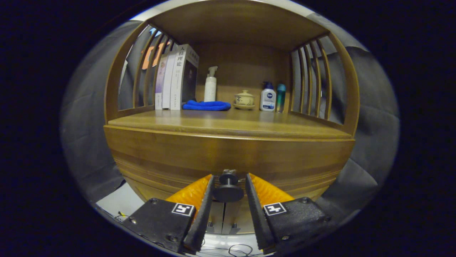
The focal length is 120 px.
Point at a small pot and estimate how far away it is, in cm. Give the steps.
Pixel: (244, 99)
Edge pixels: (235, 97), (254, 97)
Size in the image = 254 - 235 = 19 px
Real size: about 6.8 cm
Distance = focal length * real size / size in the image = 120 * 6.8 / 19 = 42.9 cm
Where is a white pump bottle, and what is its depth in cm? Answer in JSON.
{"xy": [211, 79], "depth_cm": 39.5}
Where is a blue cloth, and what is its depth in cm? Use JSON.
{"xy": [216, 105], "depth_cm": 33.4}
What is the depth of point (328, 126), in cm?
22.5
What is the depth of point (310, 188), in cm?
16.2
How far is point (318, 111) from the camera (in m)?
0.28
